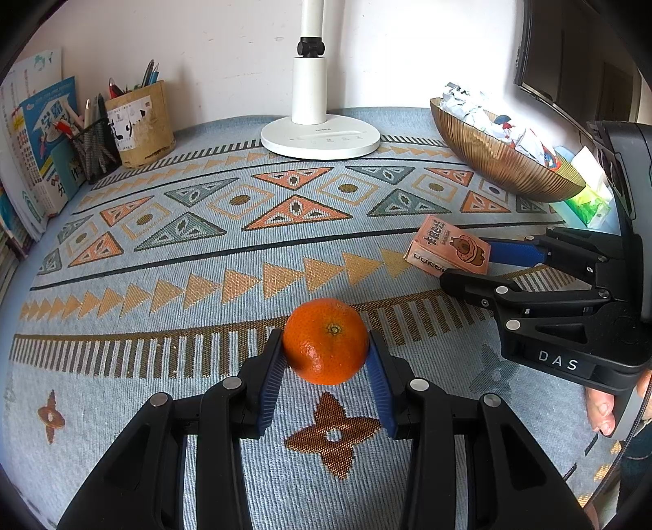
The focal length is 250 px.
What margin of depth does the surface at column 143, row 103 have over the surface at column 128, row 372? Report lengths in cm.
10.3 cm
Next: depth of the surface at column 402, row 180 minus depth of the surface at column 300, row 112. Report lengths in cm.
-4.9 cm
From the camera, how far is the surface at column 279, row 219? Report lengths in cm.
19.0 cm
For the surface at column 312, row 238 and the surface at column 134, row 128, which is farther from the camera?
the surface at column 134, row 128
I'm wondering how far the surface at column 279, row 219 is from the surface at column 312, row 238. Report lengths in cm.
3.4 cm
